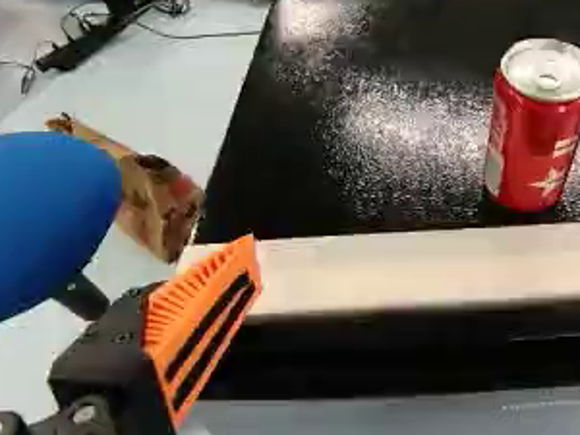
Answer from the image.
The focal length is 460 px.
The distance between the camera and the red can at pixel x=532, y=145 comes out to 234 millimeters.
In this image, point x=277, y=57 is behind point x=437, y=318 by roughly 186 millimeters.
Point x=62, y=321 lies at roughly 1350 millimeters from the camera.
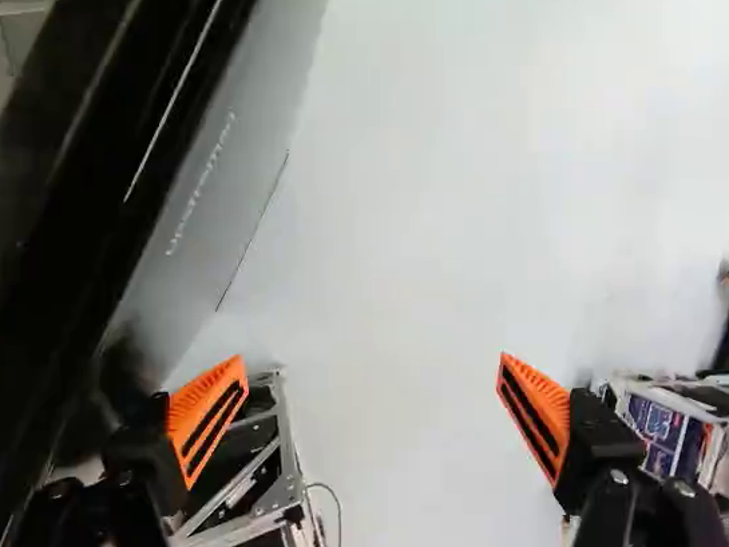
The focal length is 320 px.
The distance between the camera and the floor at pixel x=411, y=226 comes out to 977 millimeters.
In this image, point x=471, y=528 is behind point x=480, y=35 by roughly 155 millimeters.
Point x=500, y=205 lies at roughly 1066 millimeters from the camera.
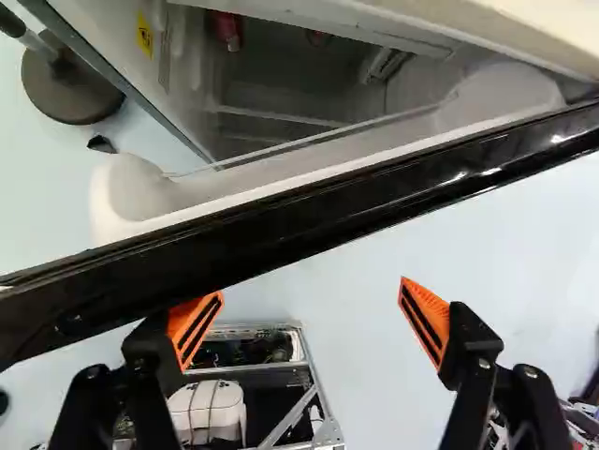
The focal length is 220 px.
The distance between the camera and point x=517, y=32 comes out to 134 millimeters.
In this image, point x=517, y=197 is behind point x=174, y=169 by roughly 312 millimeters.
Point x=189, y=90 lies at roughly 348 millimeters from the camera.
